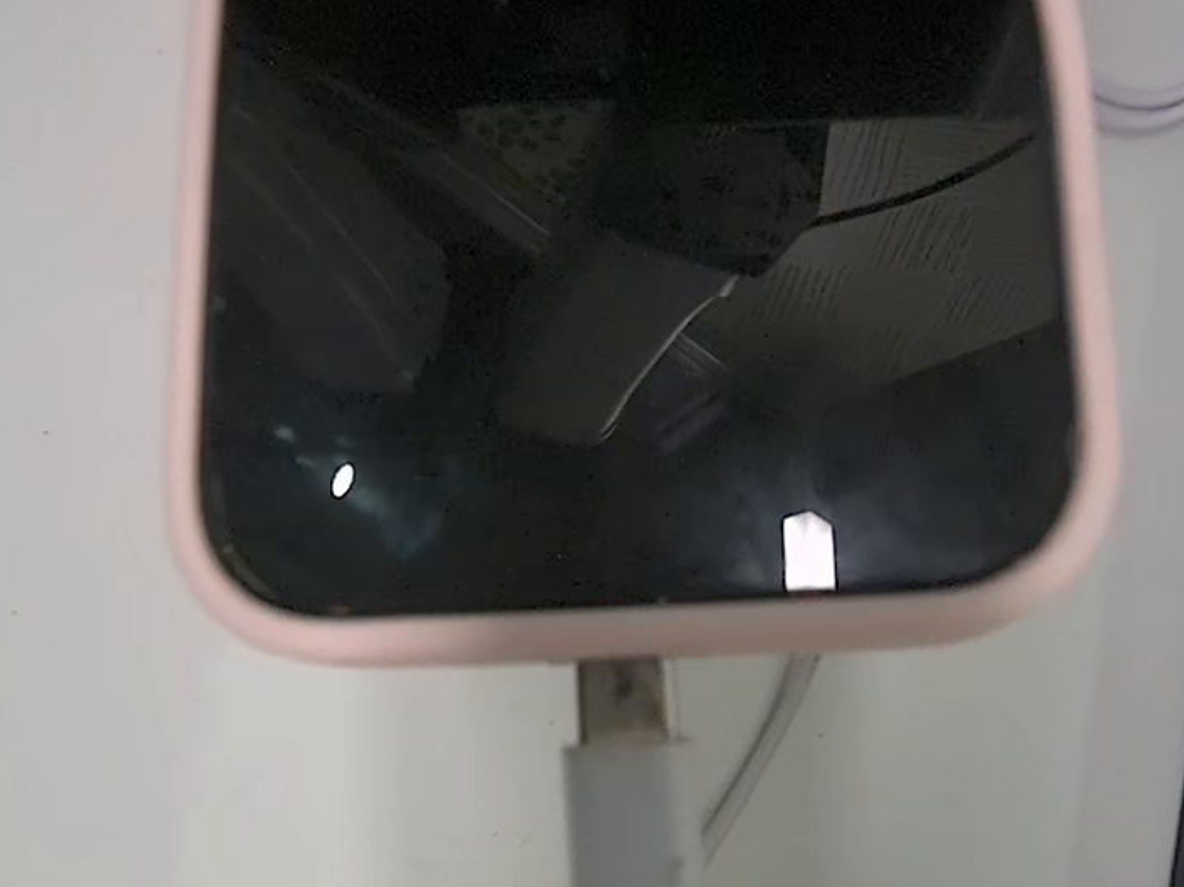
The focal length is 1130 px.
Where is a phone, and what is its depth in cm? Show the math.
Pixel: (646, 311)
Endpoints: (190, 90), (1087, 90)
Apparent size = 1087 - 190 = 897 px
Real size ~ 7.1 cm
Distance from the camera = focal length * real size / apparent size = 1130 * 7.1 / 897 = 8.9 cm
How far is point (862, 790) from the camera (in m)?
0.283
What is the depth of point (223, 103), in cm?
9.0
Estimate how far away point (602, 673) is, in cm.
8.9
